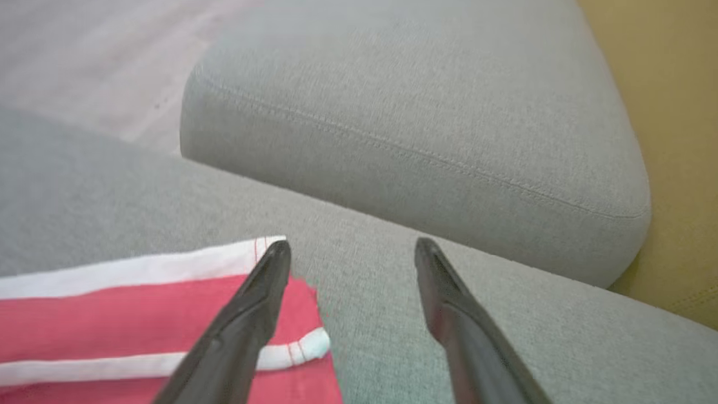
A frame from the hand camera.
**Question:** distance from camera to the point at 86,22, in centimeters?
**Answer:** 96 cm.

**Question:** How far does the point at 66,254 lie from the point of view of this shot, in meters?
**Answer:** 0.15 m.

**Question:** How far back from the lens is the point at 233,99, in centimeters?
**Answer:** 33 cm.

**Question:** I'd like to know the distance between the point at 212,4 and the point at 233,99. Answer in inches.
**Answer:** 43 in.

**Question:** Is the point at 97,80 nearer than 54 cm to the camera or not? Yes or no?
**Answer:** No.

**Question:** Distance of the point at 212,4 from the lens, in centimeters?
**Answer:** 115 cm.

